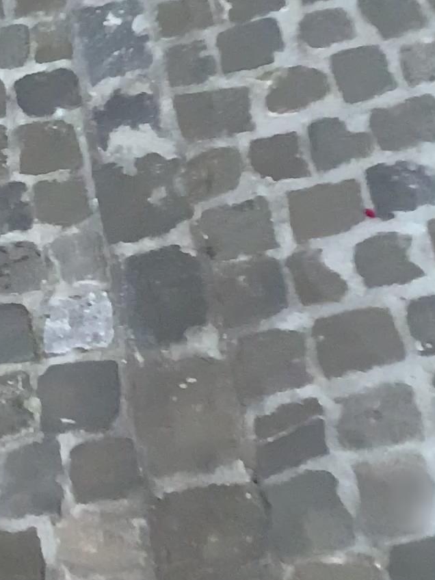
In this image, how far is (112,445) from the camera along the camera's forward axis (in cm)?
128

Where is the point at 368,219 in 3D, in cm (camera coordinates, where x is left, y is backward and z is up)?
(-19, -141, 9)

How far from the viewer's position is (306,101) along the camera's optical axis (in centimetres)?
153

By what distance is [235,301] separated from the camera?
1.38m

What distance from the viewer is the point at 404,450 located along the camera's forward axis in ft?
4.04

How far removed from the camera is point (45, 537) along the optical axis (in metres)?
1.22

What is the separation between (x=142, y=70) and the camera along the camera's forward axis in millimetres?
1613

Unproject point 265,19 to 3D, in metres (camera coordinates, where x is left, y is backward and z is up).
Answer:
(-0.07, -1.63, 0.41)

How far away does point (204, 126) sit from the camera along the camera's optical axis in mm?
1536

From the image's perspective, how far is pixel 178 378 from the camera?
1.33 m

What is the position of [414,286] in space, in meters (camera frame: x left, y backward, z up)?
(-0.24, -1.35, 0.00)

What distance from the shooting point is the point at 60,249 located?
1445mm
